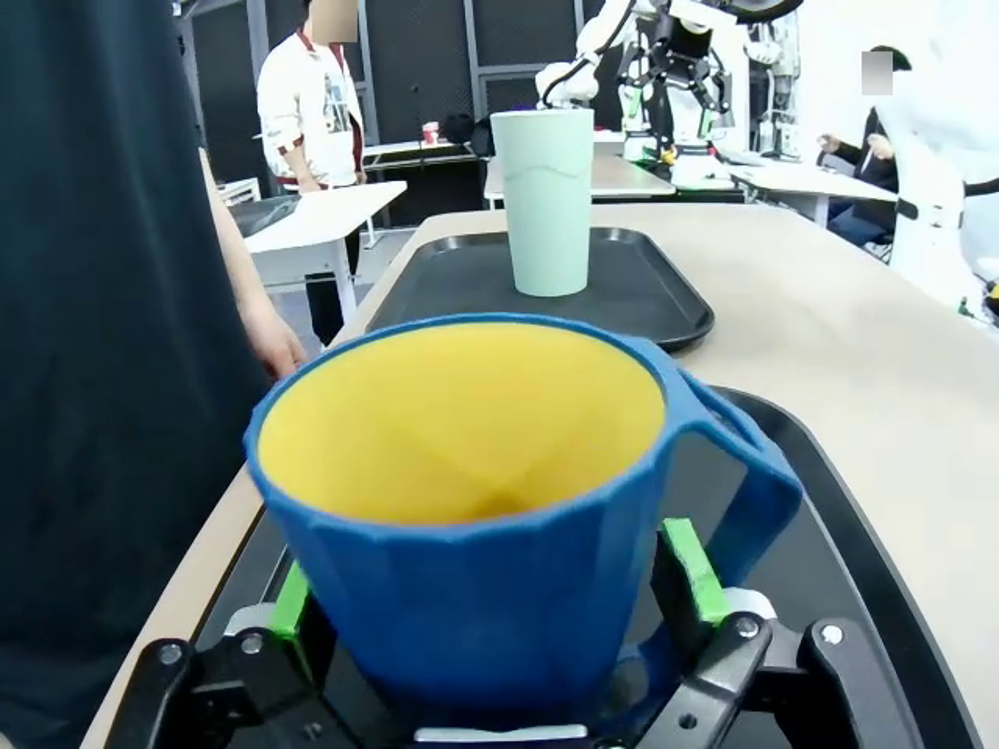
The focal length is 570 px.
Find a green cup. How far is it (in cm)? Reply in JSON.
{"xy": [542, 144], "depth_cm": 41.7}
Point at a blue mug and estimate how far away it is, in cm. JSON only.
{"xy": [445, 573], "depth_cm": 7.2}
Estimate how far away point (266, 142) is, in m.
2.02
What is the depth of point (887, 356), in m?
0.35
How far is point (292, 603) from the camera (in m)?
0.10
